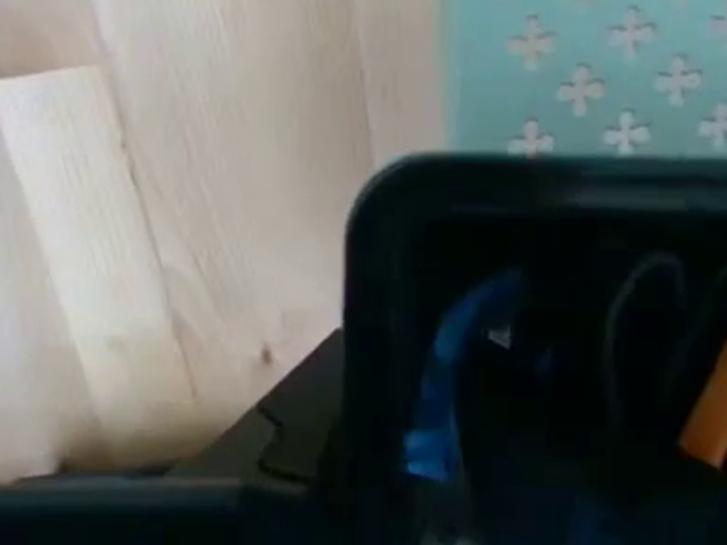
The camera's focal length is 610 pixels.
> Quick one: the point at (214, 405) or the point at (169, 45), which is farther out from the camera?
The point at (214, 405)
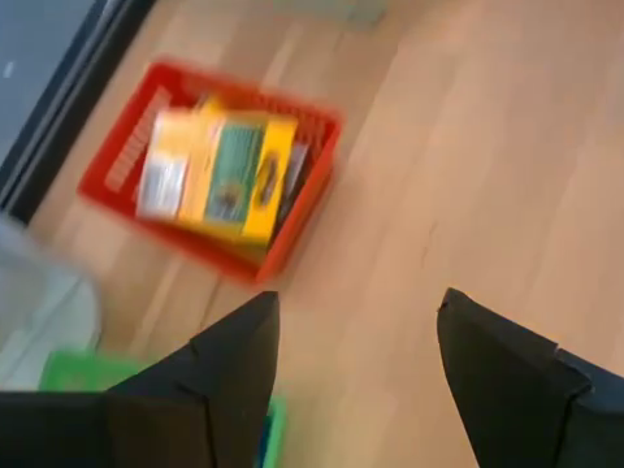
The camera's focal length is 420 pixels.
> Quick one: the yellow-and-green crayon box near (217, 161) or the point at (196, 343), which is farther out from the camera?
The yellow-and-green crayon box near (217, 161)
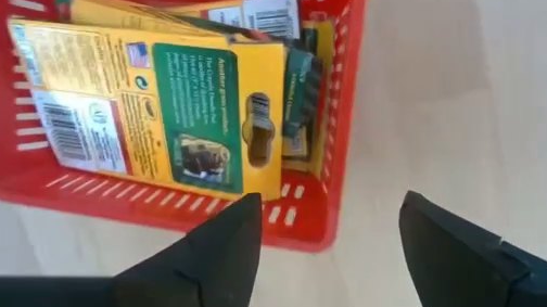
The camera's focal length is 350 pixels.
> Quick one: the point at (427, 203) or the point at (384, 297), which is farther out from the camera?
The point at (384, 297)
